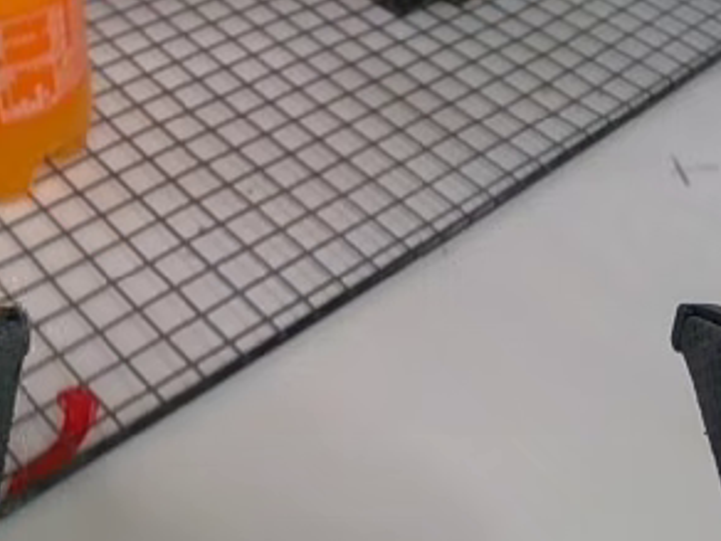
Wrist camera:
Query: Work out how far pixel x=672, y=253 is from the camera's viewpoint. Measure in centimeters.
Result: 29.3cm
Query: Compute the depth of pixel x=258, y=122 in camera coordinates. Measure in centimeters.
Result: 31.5cm
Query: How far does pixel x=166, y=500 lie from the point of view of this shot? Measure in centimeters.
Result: 21.8cm
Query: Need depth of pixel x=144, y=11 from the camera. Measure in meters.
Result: 0.352m
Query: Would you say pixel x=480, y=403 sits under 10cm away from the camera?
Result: no
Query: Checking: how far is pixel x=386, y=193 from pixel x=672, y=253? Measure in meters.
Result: 0.085m
